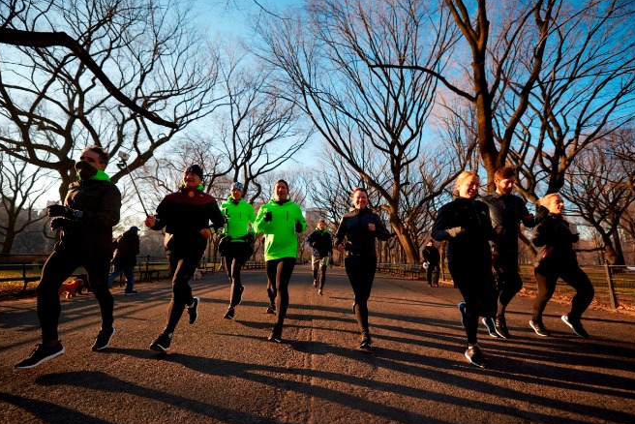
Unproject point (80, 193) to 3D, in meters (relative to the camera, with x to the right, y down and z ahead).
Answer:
(-2.37, -0.19, 2.98)

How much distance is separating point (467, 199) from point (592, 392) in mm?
1890

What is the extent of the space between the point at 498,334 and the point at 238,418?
3654 mm

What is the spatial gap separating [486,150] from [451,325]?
5.81 metres

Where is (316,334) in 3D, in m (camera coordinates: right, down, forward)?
(-0.02, 1.61, 3.89)

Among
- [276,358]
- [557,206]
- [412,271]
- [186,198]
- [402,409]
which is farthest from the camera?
[412,271]

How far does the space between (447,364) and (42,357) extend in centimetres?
368

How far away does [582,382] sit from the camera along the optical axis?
2.46m

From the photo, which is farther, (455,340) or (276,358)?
(455,340)

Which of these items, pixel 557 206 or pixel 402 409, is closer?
pixel 402 409

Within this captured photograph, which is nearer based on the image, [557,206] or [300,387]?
[300,387]

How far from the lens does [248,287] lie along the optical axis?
32.2ft

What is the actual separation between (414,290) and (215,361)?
8490 mm

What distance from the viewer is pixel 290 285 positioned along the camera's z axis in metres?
11.0

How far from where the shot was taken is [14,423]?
169 cm

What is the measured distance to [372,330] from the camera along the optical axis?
4.20m

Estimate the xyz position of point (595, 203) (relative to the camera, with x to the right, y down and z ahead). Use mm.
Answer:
(22940, -659, 24515)

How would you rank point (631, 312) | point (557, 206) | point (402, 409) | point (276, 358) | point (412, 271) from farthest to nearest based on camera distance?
point (412, 271), point (631, 312), point (557, 206), point (276, 358), point (402, 409)

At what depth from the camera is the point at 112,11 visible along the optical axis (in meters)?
11.5

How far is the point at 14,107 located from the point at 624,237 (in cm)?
7154

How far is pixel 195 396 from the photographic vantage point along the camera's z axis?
82.0 inches

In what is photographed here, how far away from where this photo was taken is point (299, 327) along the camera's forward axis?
4242 mm

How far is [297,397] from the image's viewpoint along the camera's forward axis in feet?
6.91
